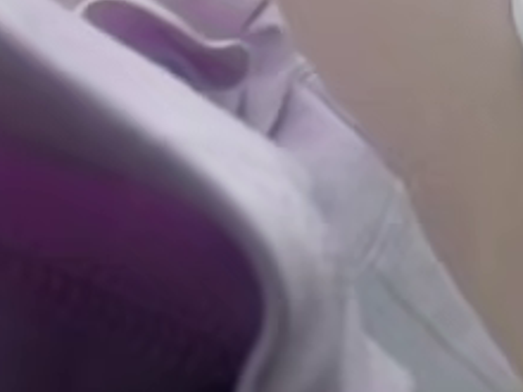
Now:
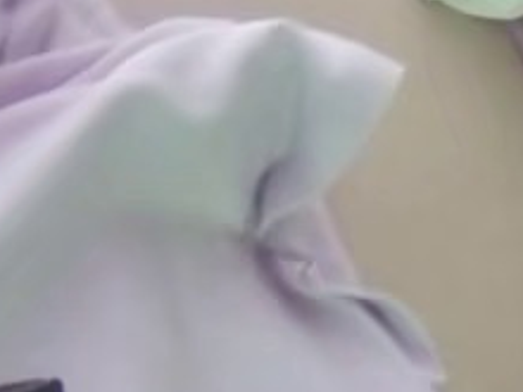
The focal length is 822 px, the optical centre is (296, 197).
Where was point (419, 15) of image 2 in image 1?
out of view
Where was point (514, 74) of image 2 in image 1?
out of view
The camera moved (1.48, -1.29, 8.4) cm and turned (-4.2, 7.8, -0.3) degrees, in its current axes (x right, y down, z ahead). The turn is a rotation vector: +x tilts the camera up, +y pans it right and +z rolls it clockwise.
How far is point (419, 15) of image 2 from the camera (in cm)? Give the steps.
Match in image 1: out of view, so can't triangulate
Depth ≈ 44.9 cm
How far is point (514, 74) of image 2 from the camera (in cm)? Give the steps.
Match in image 1: out of view, so can't triangulate
Depth ≈ 50.1 cm
